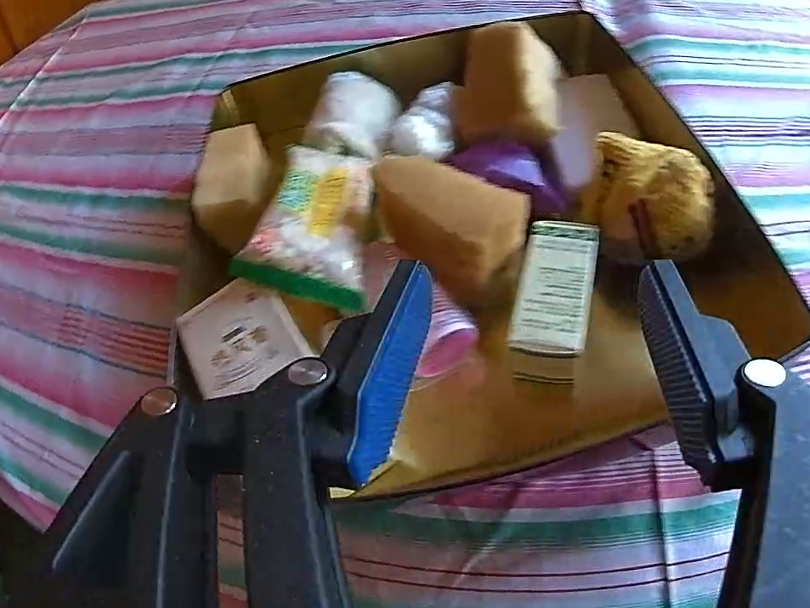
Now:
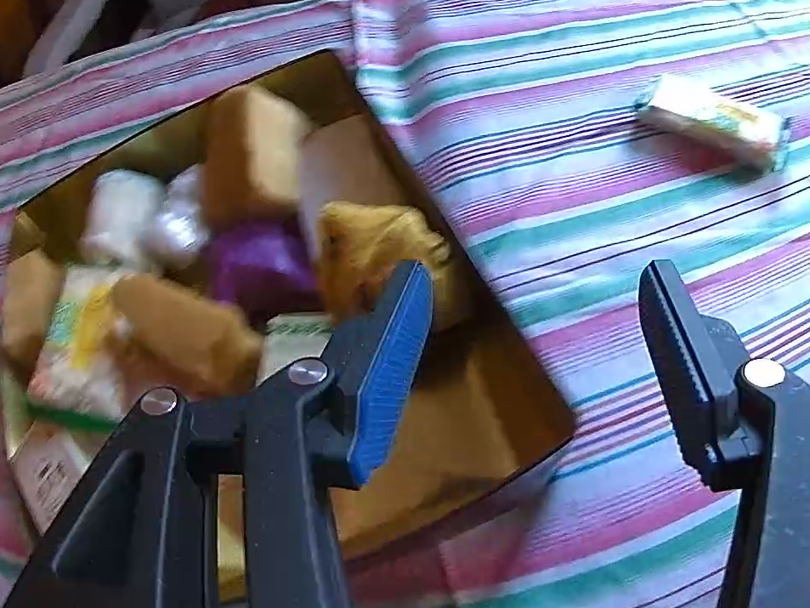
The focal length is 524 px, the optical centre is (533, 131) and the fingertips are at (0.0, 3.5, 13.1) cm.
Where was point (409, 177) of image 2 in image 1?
[666, 128]
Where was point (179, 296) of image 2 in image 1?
[468, 179]
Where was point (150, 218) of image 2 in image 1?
[391, 119]
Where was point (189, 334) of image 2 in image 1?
[476, 214]
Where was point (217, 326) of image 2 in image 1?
[509, 211]
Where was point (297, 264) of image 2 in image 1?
[548, 184]
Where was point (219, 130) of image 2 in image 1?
[479, 56]
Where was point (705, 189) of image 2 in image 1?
out of view
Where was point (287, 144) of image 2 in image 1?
[549, 82]
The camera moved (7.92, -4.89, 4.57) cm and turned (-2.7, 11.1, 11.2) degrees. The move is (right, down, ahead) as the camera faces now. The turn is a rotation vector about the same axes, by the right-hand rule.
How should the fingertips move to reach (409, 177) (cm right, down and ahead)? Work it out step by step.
Same point in image 1: (666, 128)
Lens distortion: small
With the camera's turn undone = (666, 128) rotated by (2.7, -11.1, -11.2) degrees = (557, 88)
Parallax in x = 557 - 409 = 148 px
Pixels from centre = 557 - 533 = 24 px
Depth = (focal length * move right - pixels from centre * move ahead) / parallax = (524 * 7.92 - 24 * 4.57) / 148 = (4150.08 - 109.68) / 148 = 4040.4 / 148 = 27.3 cm
Right of the camera = (x - centre x) * depth / focal length = (409 - 533) * 27.3 / 524 = -6.5 cm
Down from the camera = (y - centre y) * depth / focal length = (177 - 131) * 27.3 / 524 = 2.4 cm
From the fingertips = (right, down, depth) - fingertips = (-6.5, 2.4, 27.3) - (0.0, 3.5, 13.1) = (-6.5, -1.1, 14.2) cm
Between the fingers? no
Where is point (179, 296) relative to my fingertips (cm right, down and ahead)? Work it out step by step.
Same point in image 1: (468, 179)
Lens distortion: too large to triangulate
Depth ≈ 17.7 cm
Right of the camera ≈ -15.0 cm
Down from the camera ≈ 7.0 cm
From the fingertips = (right, down, depth) - fingertips = (-15.0, 7.0, 17.7) - (0.0, 3.5, 13.1) = (-15.0, 3.5, 4.6) cm
Between the fingers? no
